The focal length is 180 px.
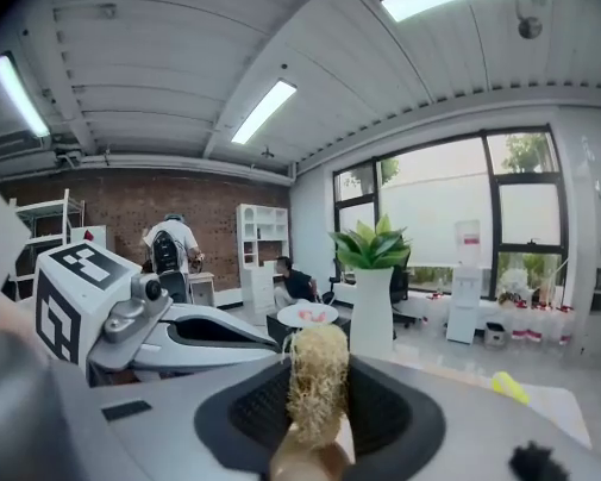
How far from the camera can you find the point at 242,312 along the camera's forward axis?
3.05 m

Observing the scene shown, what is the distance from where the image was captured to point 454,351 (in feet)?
3.94

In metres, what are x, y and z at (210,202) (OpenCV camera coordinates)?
(-1.642, -0.702, 3.176)

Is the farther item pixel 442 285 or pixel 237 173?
pixel 237 173

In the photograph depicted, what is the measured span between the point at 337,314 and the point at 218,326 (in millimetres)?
319

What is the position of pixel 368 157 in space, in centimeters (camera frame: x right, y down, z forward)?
(112.1, -145.4, 286.4)

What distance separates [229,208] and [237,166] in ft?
2.61

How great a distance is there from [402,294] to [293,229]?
2770 millimetres

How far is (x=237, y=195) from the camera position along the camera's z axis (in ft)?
11.45

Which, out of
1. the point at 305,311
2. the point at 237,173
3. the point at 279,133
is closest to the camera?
the point at 305,311

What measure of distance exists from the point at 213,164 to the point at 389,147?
2870 mm

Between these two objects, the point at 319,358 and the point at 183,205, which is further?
the point at 183,205

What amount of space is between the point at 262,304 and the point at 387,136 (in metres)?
3.37

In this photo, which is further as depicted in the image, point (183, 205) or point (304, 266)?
point (304, 266)

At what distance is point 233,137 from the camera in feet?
7.18

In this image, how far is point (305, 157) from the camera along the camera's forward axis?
358.8cm

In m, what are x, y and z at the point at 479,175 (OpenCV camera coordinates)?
(2.215, -0.935, 1.611)

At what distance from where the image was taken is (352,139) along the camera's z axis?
2.70 meters

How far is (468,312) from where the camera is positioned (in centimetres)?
127.0

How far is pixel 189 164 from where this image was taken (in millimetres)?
2766

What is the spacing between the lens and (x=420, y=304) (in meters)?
1.75

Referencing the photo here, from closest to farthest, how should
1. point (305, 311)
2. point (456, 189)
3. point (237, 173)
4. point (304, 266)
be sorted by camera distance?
point (305, 311), point (456, 189), point (237, 173), point (304, 266)

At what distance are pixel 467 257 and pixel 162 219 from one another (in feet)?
13.80
